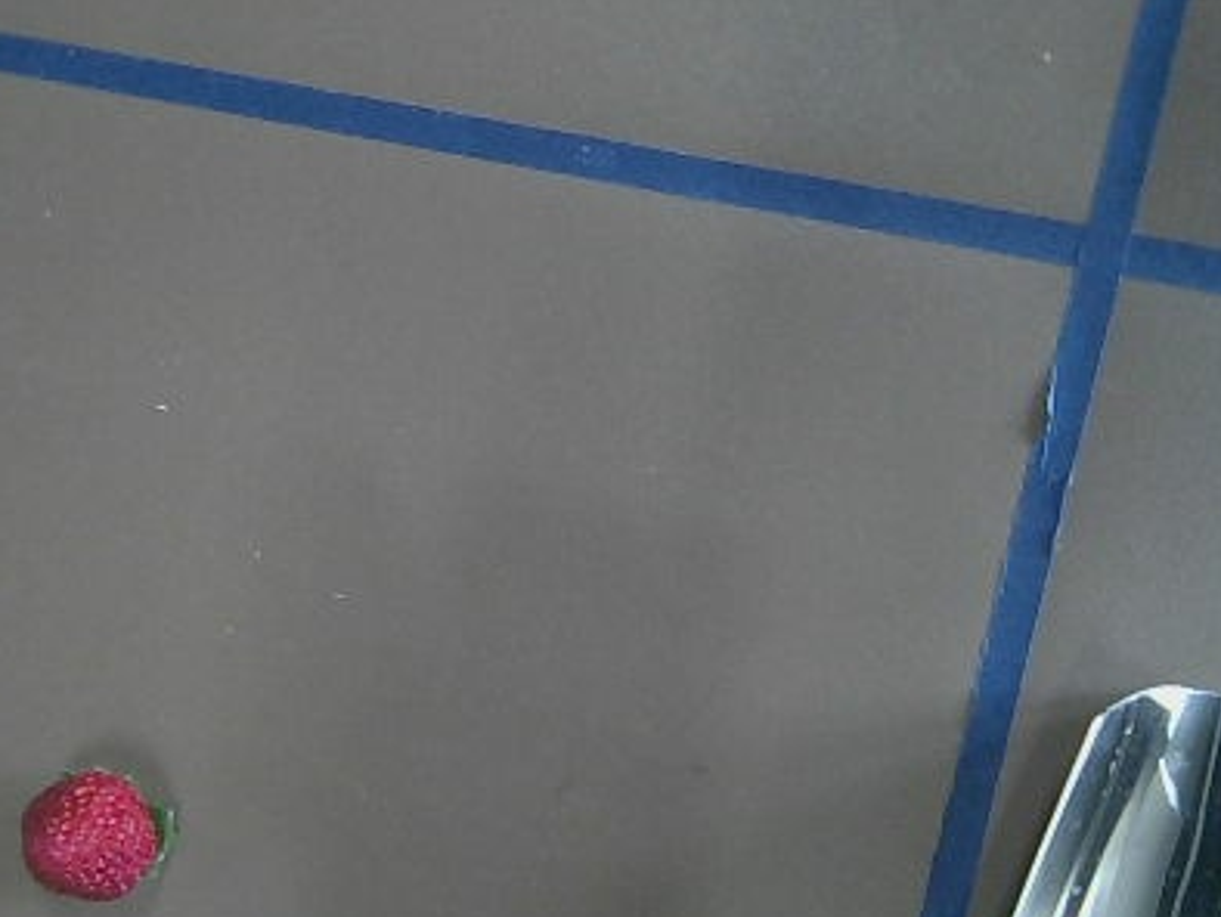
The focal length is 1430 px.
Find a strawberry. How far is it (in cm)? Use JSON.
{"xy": [94, 834], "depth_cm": 33.9}
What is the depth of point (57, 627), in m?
0.367
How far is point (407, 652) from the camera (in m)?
0.353
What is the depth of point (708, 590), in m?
0.342
